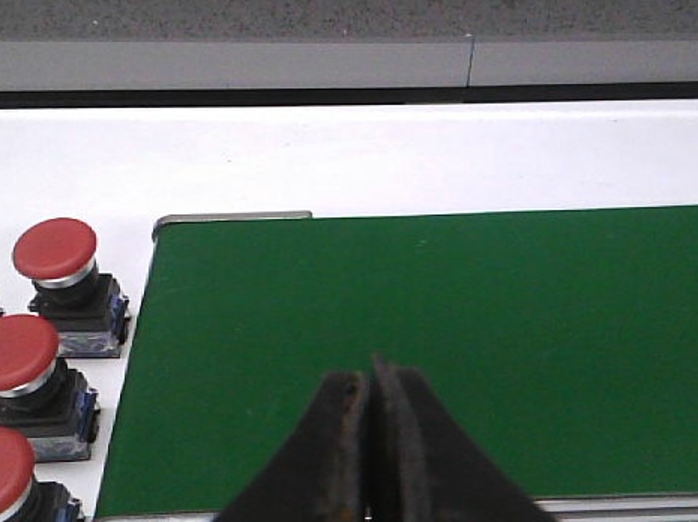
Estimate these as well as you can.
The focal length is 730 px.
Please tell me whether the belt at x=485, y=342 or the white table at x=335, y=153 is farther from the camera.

the white table

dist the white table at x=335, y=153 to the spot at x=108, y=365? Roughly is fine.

21 cm

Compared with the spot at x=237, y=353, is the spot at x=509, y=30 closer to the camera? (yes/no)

no

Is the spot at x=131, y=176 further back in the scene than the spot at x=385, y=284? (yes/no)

yes

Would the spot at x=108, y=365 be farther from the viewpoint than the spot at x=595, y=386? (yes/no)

yes

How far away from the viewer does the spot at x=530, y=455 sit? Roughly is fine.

28 cm

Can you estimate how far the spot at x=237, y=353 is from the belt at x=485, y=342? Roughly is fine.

11 cm

